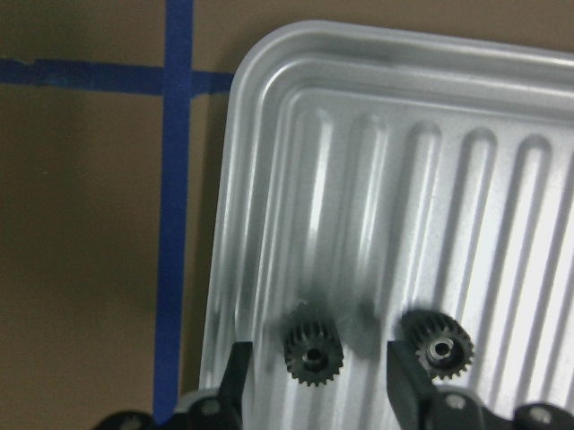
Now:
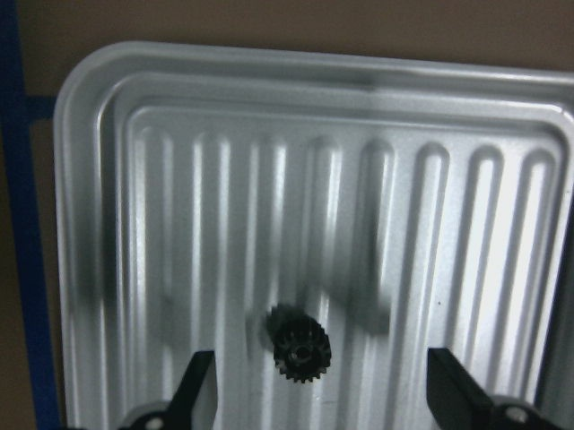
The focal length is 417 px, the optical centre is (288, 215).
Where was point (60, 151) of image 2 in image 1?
[230, 125]
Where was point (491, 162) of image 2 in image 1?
out of view
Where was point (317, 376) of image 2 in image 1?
[461, 371]
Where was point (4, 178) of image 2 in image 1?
[160, 151]
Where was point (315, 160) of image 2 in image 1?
[470, 150]
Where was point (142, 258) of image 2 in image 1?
[286, 239]
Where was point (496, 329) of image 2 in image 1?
out of view
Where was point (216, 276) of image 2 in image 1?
[358, 262]
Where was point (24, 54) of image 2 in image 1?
[195, 29]
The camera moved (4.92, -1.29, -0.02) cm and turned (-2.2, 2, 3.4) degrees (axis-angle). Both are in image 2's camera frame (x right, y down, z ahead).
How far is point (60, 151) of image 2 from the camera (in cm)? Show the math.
Same point in image 1: (230, 125)
Lens distortion: small
Without the rotation = (230, 125) rotated by (2.2, -2, -3.4) degrees = (209, 112)
Shift in x = 209 - 60 = 149 px
Pixels from centre = 209 - 288 = -79 px
Depth = (focal length * move right - pixels from centre * move ahead) / shift = (417 * 4.92 - (-79) * (-0.02)) / 149 = (2051.64 - 1.58) / 149 = 2050.06 / 149 = 13.8 cm
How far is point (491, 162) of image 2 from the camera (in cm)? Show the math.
Same point in image 1: out of view, so can't triangulate
Estimated depth ≈ 15.6 cm
